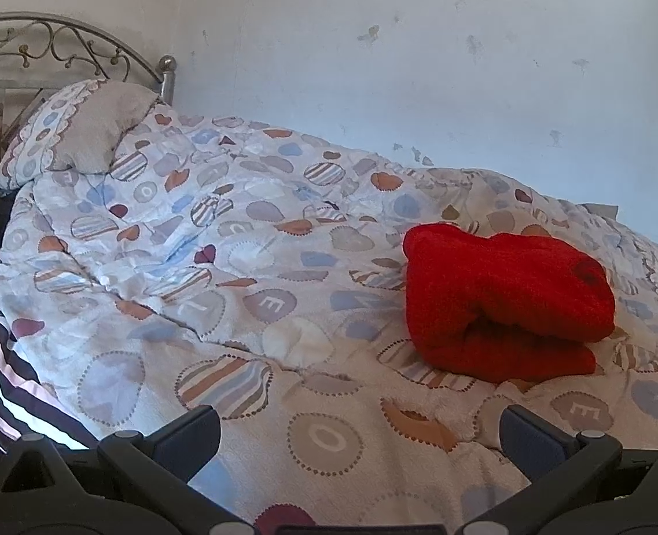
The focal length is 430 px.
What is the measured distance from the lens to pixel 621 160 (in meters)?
1.377

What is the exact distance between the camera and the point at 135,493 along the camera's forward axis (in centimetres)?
7.1

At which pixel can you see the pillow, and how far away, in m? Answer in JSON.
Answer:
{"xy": [83, 128], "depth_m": 0.771}

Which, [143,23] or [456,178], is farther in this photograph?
[143,23]

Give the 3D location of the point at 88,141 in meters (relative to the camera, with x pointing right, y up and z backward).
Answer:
(-0.490, 0.264, -0.761)

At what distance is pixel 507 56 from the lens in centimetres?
141.7

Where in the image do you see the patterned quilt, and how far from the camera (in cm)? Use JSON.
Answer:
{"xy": [216, 275], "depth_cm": 50.3}

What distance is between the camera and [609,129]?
136.5 centimetres

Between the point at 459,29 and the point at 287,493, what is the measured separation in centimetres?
169.1

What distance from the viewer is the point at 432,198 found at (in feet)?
2.506

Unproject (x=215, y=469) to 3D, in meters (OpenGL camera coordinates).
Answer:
(-0.072, -0.122, -0.240)

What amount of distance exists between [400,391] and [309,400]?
0.068 m

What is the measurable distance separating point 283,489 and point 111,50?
1.758 meters

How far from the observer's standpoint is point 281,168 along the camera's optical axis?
0.815 meters

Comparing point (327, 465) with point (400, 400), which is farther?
point (400, 400)

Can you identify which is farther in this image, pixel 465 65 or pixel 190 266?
pixel 465 65

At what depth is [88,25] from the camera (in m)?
1.231

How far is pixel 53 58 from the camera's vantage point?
3.760ft

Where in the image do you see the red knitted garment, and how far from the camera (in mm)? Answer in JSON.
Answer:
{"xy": [508, 299], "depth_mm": 319}

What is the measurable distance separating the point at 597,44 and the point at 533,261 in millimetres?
1517
